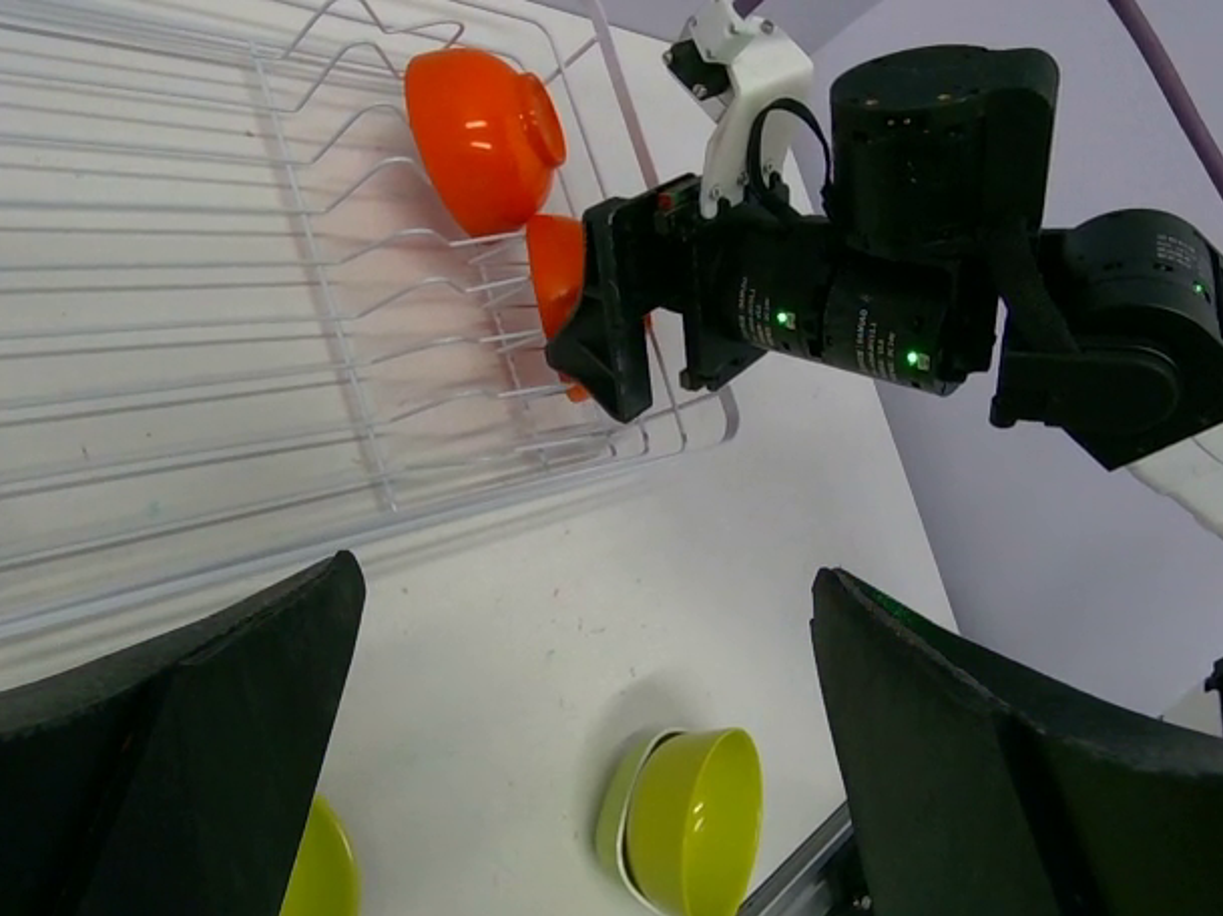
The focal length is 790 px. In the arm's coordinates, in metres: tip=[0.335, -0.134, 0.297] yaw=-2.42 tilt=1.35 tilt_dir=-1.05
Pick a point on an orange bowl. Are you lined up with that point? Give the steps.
Orange bowl: pixel (482, 119)
Where the gripper would land, going straight down: (193, 707)
Offset right in the image ~ 0.057 m
Offset up in the image ~ 0.300 m
Image right, in the arm's axes = (cos(yaw), sin(yaw)) = (cos(-2.42), sin(-2.42)) = (-0.751, -0.661)
Image up, in the arm's axes = (-sin(yaw), cos(yaw)) = (0.661, -0.751)
Move = offset right * image right + offset up * image up = 0.057 * (-0.751, -0.661) + 0.300 * (0.661, -0.751) = (0.155, -0.263) m
Goal = tip + move = (0.335, -0.134) + (0.155, -0.263) = (0.490, -0.397) m
Length of the move = sqrt(0.155**2 + (-0.263)**2) = 0.305 m
Lined up (within 0.02 m)? 0.305 >= 0.02, so no
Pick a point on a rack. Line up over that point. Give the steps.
Rack: pixel (254, 362)
Where the gripper would land, going straight down: (193, 707)
Offset right in the image ~ -0.006 m (measured parallel to the ground, though from here the point appears right of the landing spot)
Offset up in the image ~ 0.173 m
Image right, in the arm's axes = (cos(yaw), sin(yaw)) = (cos(-2.42), sin(-2.42)) = (-0.751, -0.661)
Image up, in the arm's axes = (-sin(yaw), cos(yaw)) = (0.661, -0.751)
Move = offset right * image right + offset up * image up = -0.006 * (-0.751, -0.661) + 0.173 * (0.661, -0.751) = (0.119, -0.126) m
Goal = tip + move = (0.335, -0.134) + (0.119, -0.126) = (0.454, -0.260) m
Length of the move = sqrt(0.119**2 + (-0.126)**2) = 0.173 m
Lined up before the move (within 0.02 m)? 0.173 >= 0.02, so no
